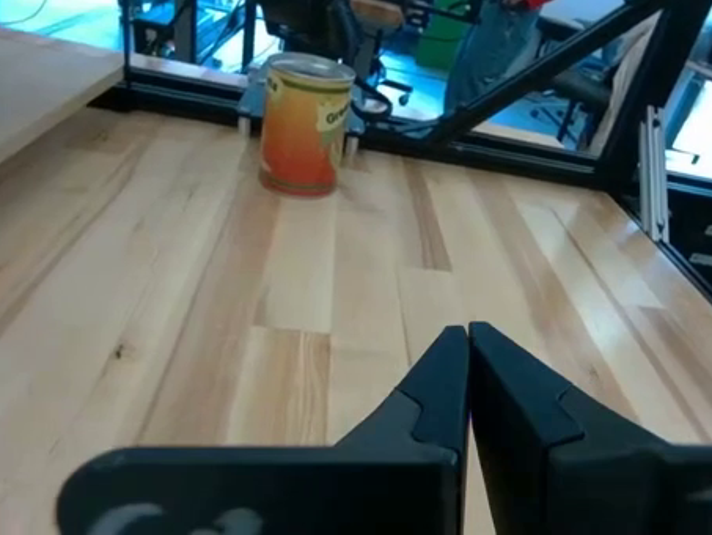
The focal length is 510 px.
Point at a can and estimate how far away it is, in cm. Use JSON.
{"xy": [307, 107], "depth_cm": 38.0}
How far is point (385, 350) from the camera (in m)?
0.293
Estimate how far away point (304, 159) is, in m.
0.402
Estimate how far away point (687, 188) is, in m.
0.624
